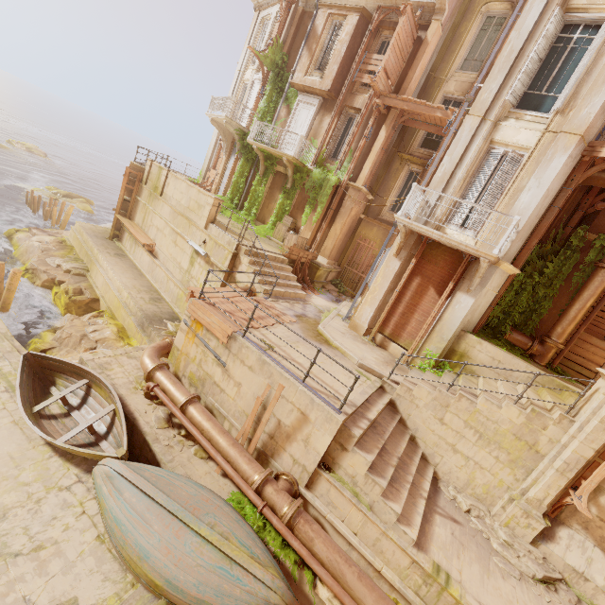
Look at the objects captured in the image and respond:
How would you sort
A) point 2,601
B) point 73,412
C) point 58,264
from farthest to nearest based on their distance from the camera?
1. point 58,264
2. point 73,412
3. point 2,601

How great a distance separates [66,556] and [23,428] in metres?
4.00

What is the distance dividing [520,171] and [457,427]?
8026 millimetres

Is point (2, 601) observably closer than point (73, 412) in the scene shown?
Yes

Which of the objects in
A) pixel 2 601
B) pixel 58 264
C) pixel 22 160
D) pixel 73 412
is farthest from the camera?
pixel 22 160

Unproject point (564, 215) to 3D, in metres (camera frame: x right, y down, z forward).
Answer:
(8.73, -2.91, 10.06)

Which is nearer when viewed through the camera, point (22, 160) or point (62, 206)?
point (62, 206)

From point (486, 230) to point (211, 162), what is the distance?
20826mm

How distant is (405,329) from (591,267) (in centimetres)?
621

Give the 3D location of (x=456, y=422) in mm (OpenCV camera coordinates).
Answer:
(4126, 3212, 8125)

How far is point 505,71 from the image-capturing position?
9.48 meters

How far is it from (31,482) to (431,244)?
1289cm

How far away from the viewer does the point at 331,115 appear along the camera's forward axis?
1652cm

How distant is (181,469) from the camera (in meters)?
7.55

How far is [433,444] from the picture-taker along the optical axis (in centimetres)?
842

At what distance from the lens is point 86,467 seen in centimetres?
730

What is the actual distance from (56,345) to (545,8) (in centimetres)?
2093

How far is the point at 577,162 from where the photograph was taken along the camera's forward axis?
29.5 feet

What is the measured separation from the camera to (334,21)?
53.1 feet

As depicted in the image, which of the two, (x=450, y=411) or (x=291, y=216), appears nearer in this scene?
(x=450, y=411)

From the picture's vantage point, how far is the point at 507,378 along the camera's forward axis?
952cm

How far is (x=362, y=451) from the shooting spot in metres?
6.54

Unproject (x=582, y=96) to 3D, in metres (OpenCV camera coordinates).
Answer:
(7.87, -5.77, 8.49)
